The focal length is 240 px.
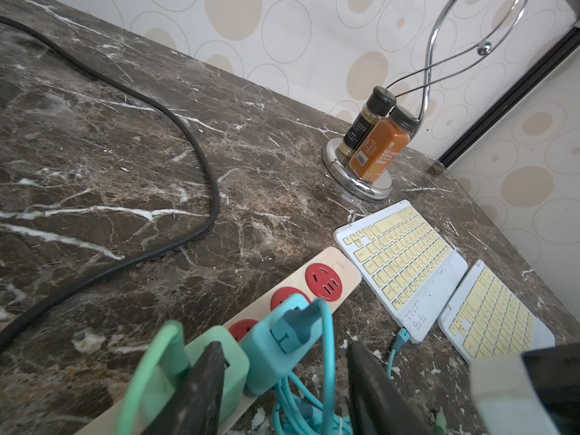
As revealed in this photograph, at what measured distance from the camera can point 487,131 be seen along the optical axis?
766 millimetres

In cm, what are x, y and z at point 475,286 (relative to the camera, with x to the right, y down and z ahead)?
(29.7, 10.3, 40.0)

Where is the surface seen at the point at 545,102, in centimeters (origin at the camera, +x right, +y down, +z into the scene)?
(67.3, -28.5, 66.1)

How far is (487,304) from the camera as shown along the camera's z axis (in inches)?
14.98

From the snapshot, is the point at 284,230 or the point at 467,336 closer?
the point at 284,230

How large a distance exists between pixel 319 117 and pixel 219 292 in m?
0.469

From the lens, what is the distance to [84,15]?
0.372 m

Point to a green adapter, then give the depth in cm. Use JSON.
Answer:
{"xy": [235, 361], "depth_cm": 10.8}

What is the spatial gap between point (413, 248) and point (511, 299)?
0.214 meters

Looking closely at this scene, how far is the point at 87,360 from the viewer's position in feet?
0.468

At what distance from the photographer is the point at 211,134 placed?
0.334m

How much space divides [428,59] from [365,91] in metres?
0.298

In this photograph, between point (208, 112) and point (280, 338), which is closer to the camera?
point (280, 338)

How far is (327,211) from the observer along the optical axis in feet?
1.140

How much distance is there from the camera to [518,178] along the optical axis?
26.97 inches

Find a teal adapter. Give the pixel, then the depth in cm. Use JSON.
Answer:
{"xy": [277, 339], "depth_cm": 12.2}

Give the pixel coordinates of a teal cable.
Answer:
(402, 335)

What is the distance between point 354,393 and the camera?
8.6cm

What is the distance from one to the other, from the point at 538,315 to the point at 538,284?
0.124m

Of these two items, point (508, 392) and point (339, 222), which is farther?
point (339, 222)
